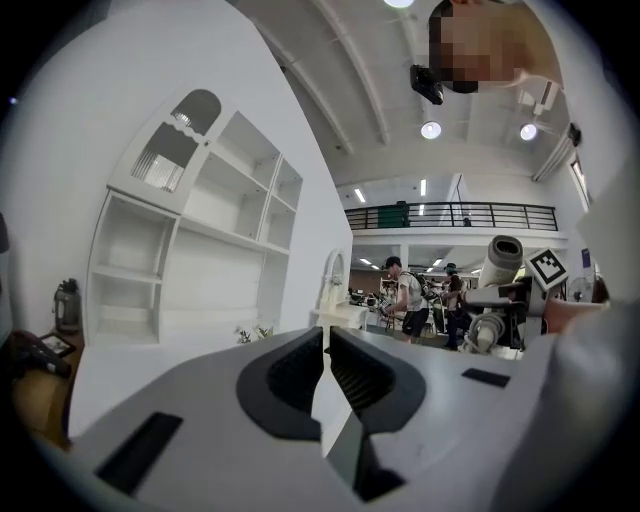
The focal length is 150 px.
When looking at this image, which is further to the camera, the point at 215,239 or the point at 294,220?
the point at 294,220

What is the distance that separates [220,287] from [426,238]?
14.818 feet

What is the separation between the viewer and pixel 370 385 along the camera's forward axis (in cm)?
6.4

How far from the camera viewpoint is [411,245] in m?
3.815

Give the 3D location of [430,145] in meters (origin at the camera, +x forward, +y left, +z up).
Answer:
(3.840, -3.665, 3.734)

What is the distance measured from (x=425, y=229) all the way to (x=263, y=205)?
427.9 cm

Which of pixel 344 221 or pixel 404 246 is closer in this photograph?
pixel 344 221

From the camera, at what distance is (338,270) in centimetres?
224.2

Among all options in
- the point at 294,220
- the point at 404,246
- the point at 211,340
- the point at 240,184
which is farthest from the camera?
the point at 404,246

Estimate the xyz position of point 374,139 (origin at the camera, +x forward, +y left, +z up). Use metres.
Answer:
(4.385, -1.794, 4.031)

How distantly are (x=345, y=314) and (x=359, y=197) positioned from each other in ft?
17.027

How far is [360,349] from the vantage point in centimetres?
7.4

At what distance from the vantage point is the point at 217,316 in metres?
0.778

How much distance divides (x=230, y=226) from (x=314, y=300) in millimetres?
1230

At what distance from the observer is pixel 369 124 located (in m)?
3.889

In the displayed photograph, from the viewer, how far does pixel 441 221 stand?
365.6cm

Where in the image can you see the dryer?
(500,264)

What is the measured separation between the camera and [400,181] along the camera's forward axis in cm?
474.3
